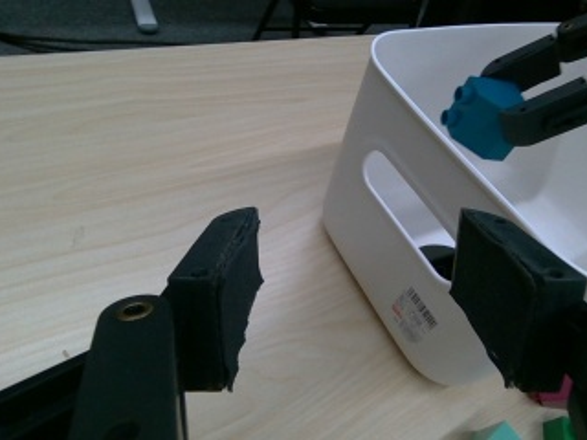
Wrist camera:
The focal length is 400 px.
Prompt: Is the surface at (x=516, y=191) nearer to the camera than the surface at (x=105, y=48), or the other way round?
Options: the surface at (x=105, y=48) | the surface at (x=516, y=191)
Response: the surface at (x=516, y=191)

Prompt: Say how far the surface at (x=105, y=48) is from the surface at (x=121, y=46).
Options: 29mm | 56mm
Response: 56mm

Prompt: At what distance from the camera does the surface at (x=404, y=143) appear?
Options: 137mm | 192mm
Response: 192mm

Prompt: Find the depth of the surface at (x=121, y=46).
Options: 2087mm | 1486mm
Response: 1486mm

Prompt: Give me the depth of the surface at (x=158, y=222).
Options: 294mm | 137mm
Response: 294mm

Prompt: Is the surface at (x=101, y=297) in front of the surface at (x=448, y=299), as seen from the camera?
Options: No | Yes
Response: No

Prompt: Find the real distance, not the image one, between the surface at (x=404, y=143) and the surface at (x=101, y=297).
Options: 142mm | 201mm | 283mm | 101mm
Response: 201mm

Prompt: distance the surface at (x=516, y=191) and the surface at (x=448, y=299)
Options: 244mm | 398mm | 1061mm | 650mm
Response: 244mm

